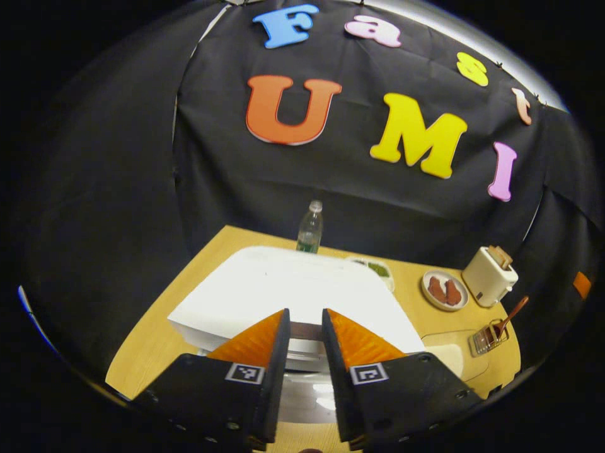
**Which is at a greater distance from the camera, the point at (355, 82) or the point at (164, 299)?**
the point at (355, 82)

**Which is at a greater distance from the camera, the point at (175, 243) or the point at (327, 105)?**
the point at (175, 243)

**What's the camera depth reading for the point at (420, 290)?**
0.497 metres

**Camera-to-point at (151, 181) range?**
0.536 metres

